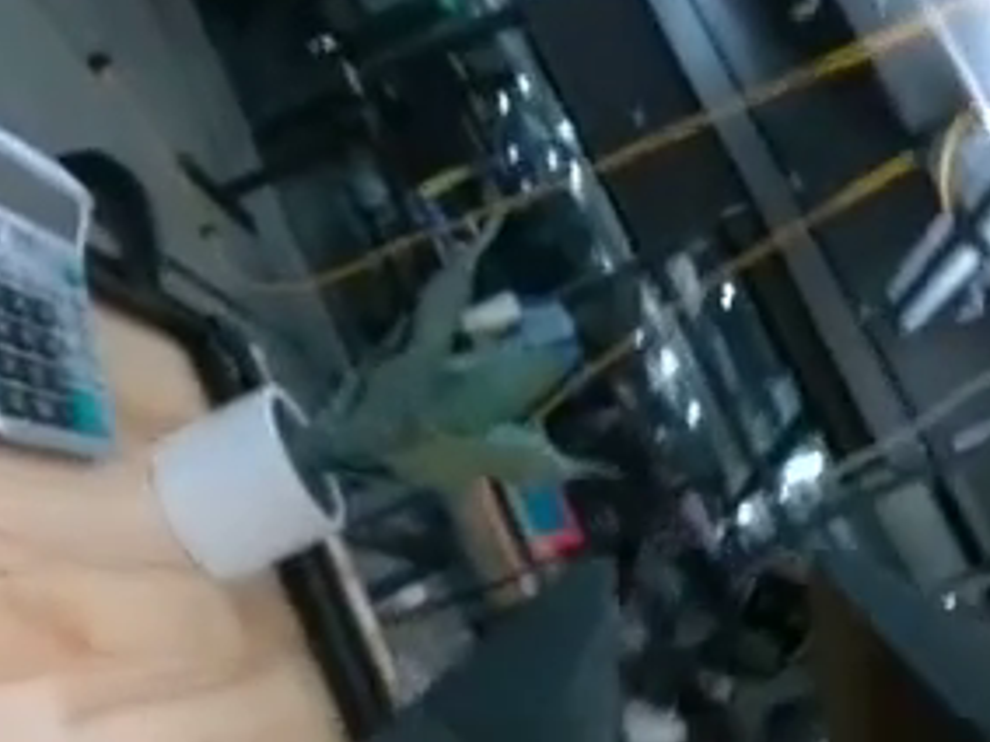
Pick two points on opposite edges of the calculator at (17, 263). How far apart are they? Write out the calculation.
True size ≈ 15.3 cm
Edges: (3, 130), (38, 447)
Size in the image = √((38 − 3)² + (447 − 130)²) = 319 px
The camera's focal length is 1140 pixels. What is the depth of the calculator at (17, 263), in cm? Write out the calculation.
Depth = focal length × true size ÷ size in the image = 1140 × 15.3 ÷ 319 = 54.7 cm
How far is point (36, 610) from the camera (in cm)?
46.6
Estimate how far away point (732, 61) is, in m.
4.794
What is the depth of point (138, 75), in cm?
458.4
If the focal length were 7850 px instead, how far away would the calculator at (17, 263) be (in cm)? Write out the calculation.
Depth = focal length × true size ÷ size in the image = 7850 × 15.3 ÷ 319 = 376.5 cm
